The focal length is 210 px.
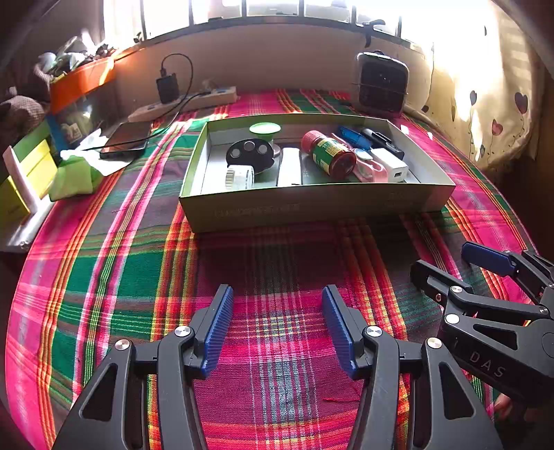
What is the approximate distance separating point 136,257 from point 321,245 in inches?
5.68

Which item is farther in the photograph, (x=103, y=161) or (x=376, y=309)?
(x=103, y=161)

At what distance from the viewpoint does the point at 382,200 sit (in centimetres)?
15.1

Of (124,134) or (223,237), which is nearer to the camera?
(223,237)

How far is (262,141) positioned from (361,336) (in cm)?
19.0

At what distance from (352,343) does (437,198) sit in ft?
0.553

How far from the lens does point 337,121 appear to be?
23.6 centimetres

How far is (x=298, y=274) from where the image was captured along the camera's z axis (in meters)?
0.137

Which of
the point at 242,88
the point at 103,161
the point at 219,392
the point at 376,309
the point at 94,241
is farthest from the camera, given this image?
the point at 242,88

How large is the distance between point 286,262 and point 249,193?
0.052 m

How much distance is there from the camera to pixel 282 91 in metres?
0.443

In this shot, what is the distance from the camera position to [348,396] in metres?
0.086

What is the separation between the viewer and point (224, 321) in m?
0.100

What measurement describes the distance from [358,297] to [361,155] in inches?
5.49

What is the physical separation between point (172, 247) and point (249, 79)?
509 millimetres

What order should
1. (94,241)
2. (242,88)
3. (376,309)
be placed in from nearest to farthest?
(376,309), (94,241), (242,88)

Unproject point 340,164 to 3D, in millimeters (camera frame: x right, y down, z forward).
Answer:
(58, -64, 179)

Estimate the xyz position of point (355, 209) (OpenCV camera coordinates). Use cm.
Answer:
(6.1, -2.0, 15.7)

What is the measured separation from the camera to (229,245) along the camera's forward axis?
151 millimetres

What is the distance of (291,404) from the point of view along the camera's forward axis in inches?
3.36

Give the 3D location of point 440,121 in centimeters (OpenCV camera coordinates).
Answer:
(49.1, -34.2, 42.8)

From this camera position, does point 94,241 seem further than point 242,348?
Yes

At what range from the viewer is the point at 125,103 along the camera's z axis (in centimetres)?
42.6
